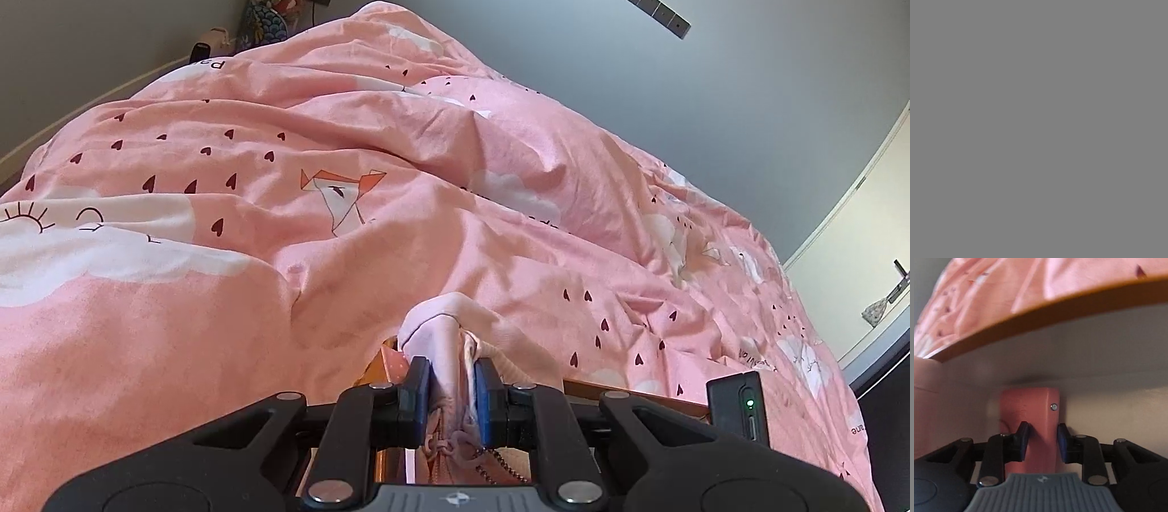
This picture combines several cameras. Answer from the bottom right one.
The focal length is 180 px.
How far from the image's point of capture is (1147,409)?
0.428 feet

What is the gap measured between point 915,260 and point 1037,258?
1.27m

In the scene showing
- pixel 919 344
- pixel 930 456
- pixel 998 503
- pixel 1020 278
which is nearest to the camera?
pixel 998 503

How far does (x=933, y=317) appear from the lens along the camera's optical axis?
1.065ft

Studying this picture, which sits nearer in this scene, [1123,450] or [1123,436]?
[1123,450]

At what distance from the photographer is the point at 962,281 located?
309mm

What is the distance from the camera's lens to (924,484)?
0.160 feet

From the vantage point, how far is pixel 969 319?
244 millimetres

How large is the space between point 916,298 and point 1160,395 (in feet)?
4.41

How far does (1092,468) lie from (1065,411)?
106 millimetres

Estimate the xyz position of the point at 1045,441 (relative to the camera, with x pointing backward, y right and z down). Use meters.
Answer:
(-0.130, 0.003, 0.041)

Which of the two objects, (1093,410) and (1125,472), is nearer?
(1125,472)

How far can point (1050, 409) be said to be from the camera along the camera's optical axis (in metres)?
0.13

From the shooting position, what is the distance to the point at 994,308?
0.23 metres

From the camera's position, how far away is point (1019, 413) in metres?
0.15

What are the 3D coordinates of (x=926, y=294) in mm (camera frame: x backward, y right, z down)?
(-967, -781, -614)

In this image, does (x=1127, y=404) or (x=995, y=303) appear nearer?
(x=1127, y=404)

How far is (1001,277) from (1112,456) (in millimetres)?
255

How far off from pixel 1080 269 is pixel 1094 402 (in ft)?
0.43

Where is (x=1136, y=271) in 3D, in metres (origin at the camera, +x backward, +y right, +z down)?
(-0.123, 0.083, -0.099)

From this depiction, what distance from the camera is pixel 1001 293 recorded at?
227 mm

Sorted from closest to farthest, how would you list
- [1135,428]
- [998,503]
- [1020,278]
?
1. [998,503]
2. [1135,428]
3. [1020,278]

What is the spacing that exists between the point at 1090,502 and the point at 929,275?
1428 mm
